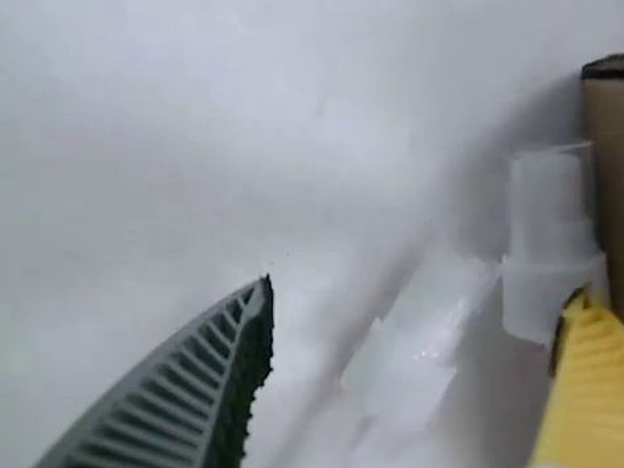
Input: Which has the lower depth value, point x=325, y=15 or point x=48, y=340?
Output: point x=325, y=15
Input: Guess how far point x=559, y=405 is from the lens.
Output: 93 millimetres
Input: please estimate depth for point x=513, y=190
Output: 121 millimetres
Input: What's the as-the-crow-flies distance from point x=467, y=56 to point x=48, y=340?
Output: 123 millimetres
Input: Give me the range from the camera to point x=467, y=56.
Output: 133 millimetres
